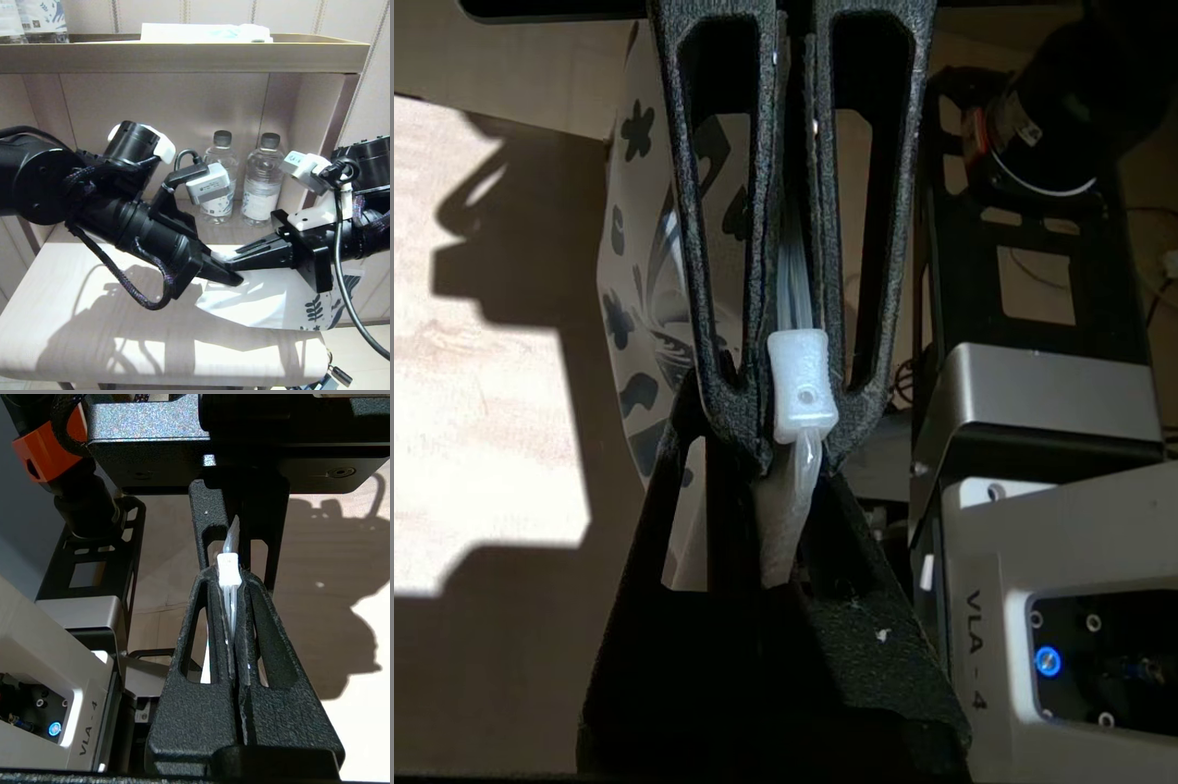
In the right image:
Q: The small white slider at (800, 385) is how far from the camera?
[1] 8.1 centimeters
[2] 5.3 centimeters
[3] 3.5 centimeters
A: [1] 8.1 centimeters
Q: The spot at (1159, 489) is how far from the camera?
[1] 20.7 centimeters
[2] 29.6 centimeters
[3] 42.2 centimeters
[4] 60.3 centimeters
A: [2] 29.6 centimeters
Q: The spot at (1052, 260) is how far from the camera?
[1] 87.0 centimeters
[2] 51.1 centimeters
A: [2] 51.1 centimeters
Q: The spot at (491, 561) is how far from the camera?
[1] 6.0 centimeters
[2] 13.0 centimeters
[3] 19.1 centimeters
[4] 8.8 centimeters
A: [3] 19.1 centimeters
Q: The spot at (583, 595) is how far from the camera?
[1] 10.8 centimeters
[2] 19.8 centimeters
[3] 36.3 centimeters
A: [2] 19.8 centimeters
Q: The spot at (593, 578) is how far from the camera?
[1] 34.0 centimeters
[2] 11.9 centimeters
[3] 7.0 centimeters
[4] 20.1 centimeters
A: [4] 20.1 centimeters
